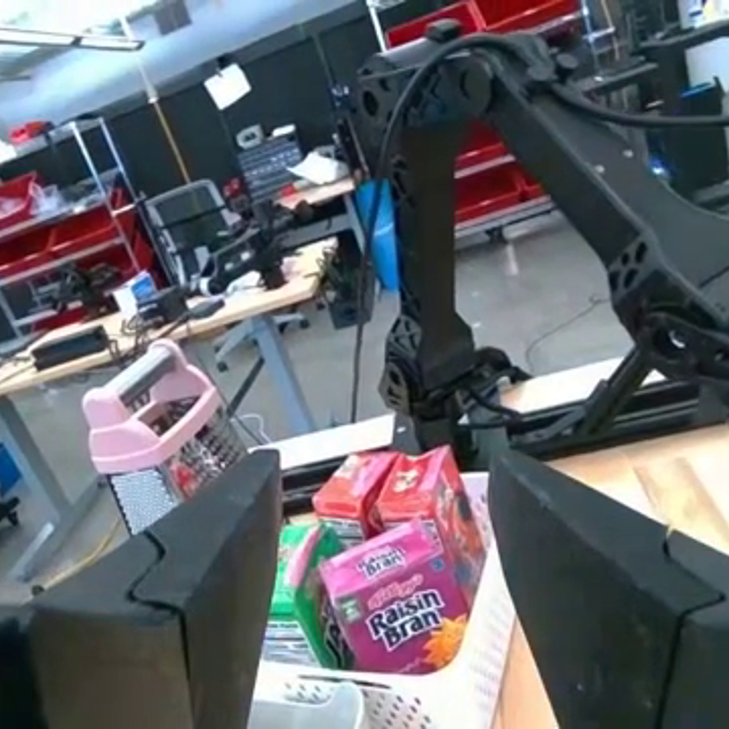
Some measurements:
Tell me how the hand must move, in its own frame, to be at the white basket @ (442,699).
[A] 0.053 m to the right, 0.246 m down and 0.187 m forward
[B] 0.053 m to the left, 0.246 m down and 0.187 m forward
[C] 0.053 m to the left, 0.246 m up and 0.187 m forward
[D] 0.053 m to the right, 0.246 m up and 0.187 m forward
A
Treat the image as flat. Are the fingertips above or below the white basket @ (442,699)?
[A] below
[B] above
B
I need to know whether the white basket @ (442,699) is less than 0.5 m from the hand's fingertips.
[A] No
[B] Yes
B
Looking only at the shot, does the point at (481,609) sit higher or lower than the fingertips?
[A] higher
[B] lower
B
